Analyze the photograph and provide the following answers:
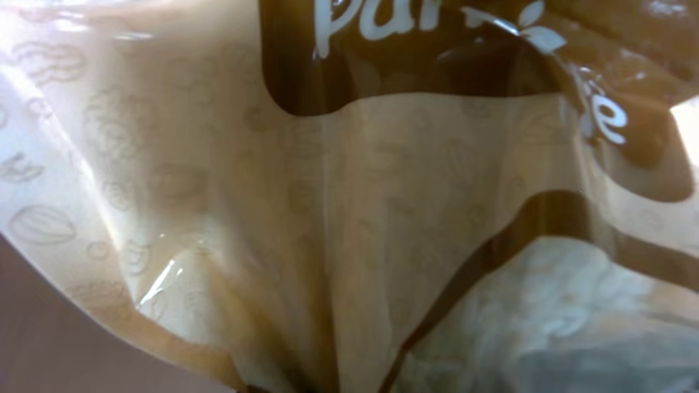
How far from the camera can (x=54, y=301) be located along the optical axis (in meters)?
0.42

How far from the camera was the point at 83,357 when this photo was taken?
0.40 metres

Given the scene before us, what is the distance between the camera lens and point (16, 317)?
414mm

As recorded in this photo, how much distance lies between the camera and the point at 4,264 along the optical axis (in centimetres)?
43.6

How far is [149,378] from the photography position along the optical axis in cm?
39.9

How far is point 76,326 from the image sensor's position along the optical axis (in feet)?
1.36
